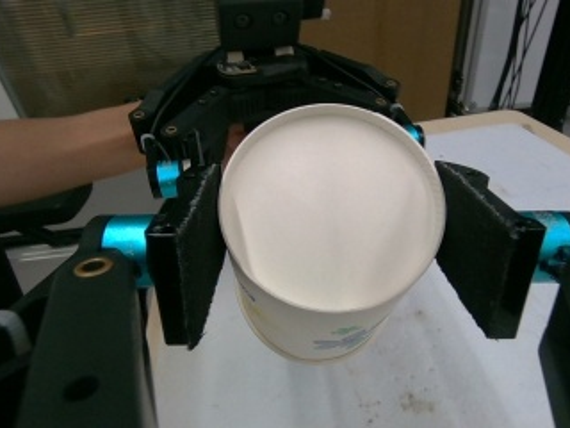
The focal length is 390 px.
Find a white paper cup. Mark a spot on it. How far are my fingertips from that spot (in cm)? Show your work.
Where the fingertips would meet: at (327, 236), depth ≈ 11.2 cm
White paper cup: at (332, 197), depth ≈ 9.7 cm
Forward = object depth − fingertip depth = 9.7 − 11.2 = -1.5 cm
Right of the fingertips ≈ 0.0 cm
Down from the fingertips ≈ -1.1 cm
Distance = √(forward² + right² + down²) = √((-1.5)² + 0.0² + (-1.1)²) = 1.9 cm
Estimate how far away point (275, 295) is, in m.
0.087
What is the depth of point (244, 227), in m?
0.095
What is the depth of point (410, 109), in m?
1.933
